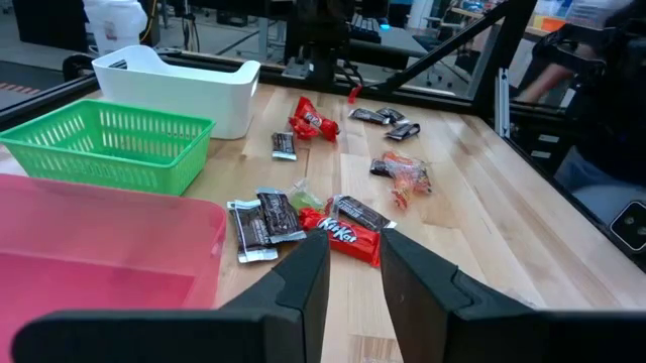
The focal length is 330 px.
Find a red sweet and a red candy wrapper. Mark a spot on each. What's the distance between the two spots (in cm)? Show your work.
Red sweet: at (306, 131), depth ≈ 48.0 cm
Red candy wrapper: at (353, 238), depth ≈ 29.6 cm
Difference in the image plane ≈ 13.7 cm
Depth difference = 48.0 − 29.6 = 18.4 cm
Distance = √(difference in the image plane² + depth difference²) = √(13.7² + 18.4²) = 22.9 cm
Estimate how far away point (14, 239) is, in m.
0.238
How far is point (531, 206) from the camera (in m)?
0.416
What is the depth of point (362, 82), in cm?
71.8
